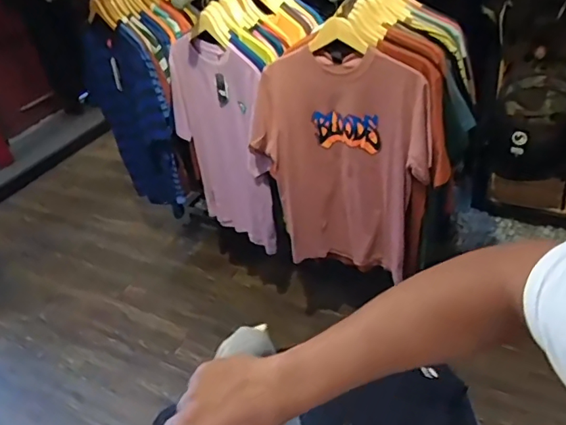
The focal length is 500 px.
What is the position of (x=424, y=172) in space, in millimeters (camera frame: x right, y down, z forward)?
(358, -102, 1256)

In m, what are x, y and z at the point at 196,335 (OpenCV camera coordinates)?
(-0.349, 0.493, 2.004)

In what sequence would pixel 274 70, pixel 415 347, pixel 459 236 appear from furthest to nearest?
pixel 459 236, pixel 274 70, pixel 415 347

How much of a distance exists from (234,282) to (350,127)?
1052 mm

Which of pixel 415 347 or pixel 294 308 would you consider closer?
pixel 415 347

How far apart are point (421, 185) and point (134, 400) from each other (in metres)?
1.283

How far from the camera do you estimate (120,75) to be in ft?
6.002

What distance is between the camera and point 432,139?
47.62 inches

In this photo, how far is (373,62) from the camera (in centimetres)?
121.6

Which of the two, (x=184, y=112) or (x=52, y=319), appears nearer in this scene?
(x=184, y=112)

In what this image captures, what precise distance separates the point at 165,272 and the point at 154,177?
48.0 centimetres

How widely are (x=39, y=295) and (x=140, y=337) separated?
2.260 feet

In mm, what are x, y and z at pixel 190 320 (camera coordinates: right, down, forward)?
(-382, 446, 2068)

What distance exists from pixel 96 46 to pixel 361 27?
3.574 feet

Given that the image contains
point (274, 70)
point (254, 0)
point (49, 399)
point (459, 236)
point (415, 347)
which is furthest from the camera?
point (459, 236)

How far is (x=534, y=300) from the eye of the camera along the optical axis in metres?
0.378

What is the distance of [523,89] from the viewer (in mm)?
1652

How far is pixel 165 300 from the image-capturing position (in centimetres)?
217.2

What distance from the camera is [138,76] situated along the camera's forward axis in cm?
177.8

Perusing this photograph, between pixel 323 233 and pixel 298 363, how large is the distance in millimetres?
1184

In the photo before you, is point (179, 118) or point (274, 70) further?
point (179, 118)

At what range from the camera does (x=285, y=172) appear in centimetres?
151.8

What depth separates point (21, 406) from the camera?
1813 millimetres
